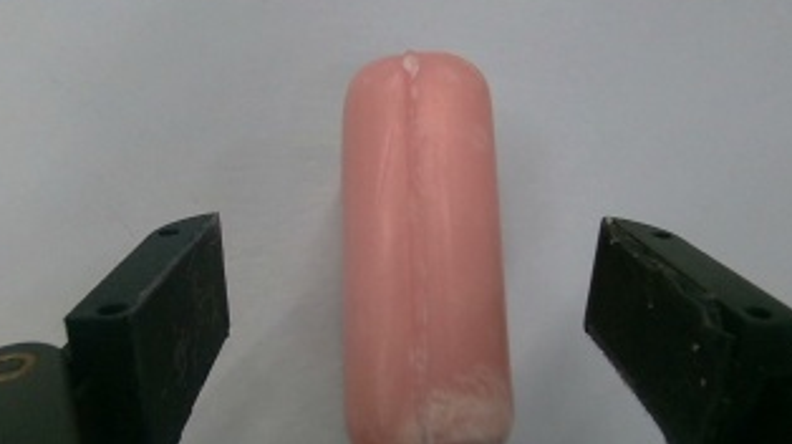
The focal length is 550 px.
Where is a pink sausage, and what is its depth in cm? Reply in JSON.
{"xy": [422, 258], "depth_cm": 9.5}
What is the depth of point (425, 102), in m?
0.102
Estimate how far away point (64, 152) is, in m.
0.153
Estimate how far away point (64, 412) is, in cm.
6.4
